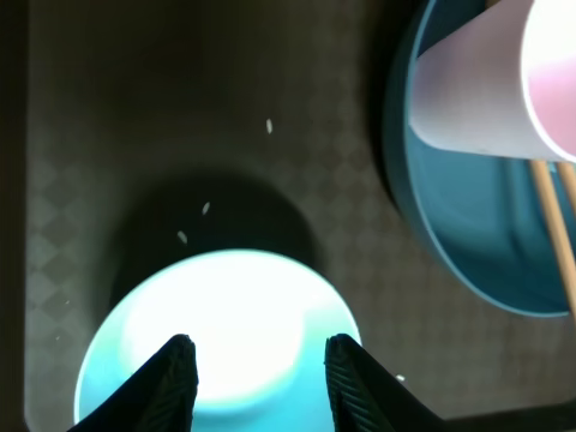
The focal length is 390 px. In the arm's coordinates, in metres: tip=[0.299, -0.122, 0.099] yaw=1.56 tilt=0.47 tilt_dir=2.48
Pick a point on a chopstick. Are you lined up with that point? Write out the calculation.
Chopstick: at (544, 181)
Where the gripper would land: (195, 269)
Gap right in the image ~ 0.178 m
Gap up in the image ~ 0.044 m
Image right, in the arm's axes = (cos(yaw), sin(yaw)) = (cos(1.56), sin(1.56)) = (0.011, 1.000)
Image up, in the arm's axes = (-sin(yaw), cos(yaw)) = (-1.000, 0.011)
Move = gap right * image right + gap up * image up = 0.178 * (0.011, 1.000) + 0.044 * (-1.000, 0.011) = (-0.042, 0.178) m
Target = tip + move = (0.299, -0.122) + (-0.042, 0.178) = (0.257, 0.056) m
Length of the move = sqrt((-0.042)**2 + 0.178**2) = 0.183 m
Lined up (within 0.02 m)? 0.183 >= 0.02, so no
